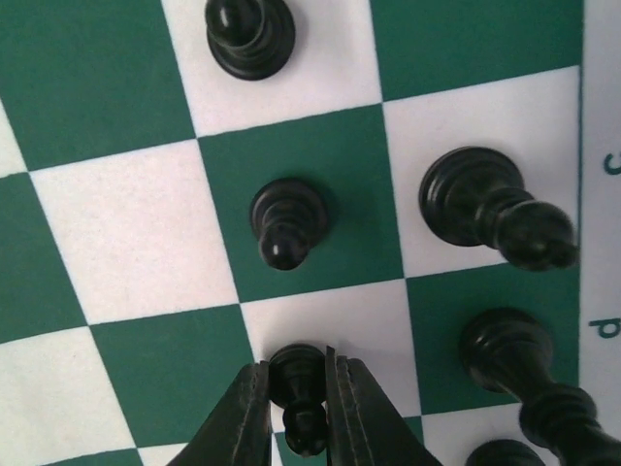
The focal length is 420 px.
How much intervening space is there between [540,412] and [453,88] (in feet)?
0.196

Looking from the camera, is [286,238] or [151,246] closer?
[286,238]

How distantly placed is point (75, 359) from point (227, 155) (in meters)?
0.063

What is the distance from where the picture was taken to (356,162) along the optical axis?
84 mm

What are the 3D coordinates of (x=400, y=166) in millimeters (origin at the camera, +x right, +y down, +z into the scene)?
(18, -13, 84)

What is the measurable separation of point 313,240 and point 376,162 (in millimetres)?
20

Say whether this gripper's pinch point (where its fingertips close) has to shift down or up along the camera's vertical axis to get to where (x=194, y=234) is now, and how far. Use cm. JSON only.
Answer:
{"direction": "up", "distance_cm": 3.4}

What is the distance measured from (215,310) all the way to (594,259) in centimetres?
8.3

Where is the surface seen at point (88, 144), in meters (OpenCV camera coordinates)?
(-0.045, -0.018, 0.083)

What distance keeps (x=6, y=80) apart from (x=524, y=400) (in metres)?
0.117

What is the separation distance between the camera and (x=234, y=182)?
8.5 centimetres

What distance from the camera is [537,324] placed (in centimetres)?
9.0

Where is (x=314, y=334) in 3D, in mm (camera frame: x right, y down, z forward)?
(1, 23, 96)

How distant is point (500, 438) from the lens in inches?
4.11

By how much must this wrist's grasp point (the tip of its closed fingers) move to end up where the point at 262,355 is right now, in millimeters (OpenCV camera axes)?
(-10, -6, 3)

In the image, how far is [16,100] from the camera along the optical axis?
0.080 metres

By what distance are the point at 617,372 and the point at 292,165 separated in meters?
0.090

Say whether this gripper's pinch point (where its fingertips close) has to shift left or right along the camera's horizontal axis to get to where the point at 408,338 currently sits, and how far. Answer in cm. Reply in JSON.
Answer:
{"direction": "right", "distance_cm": 2.4}

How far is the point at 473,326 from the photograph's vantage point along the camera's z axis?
93 mm

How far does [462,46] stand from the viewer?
0.254 ft

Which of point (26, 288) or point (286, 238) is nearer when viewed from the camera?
point (286, 238)

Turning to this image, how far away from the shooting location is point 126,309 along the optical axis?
0.094 m

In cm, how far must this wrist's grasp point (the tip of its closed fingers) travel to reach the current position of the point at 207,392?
2.5

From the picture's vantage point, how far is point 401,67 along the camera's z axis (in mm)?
79
